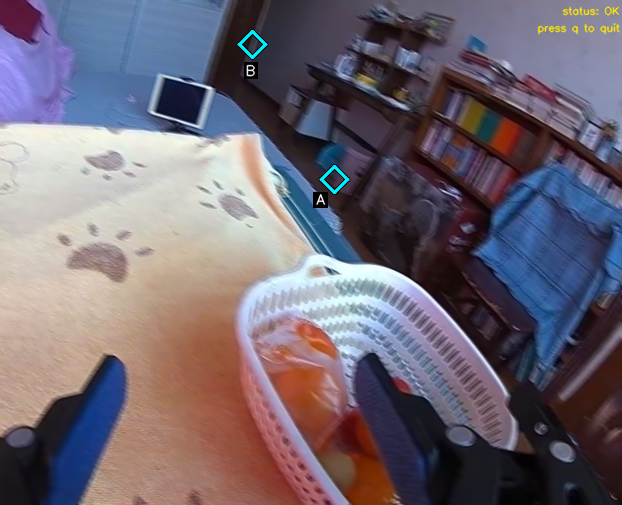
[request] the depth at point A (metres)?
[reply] about 2.85 m
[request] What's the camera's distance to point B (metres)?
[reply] about 5.04 m
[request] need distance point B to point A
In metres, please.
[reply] about 3.49 m
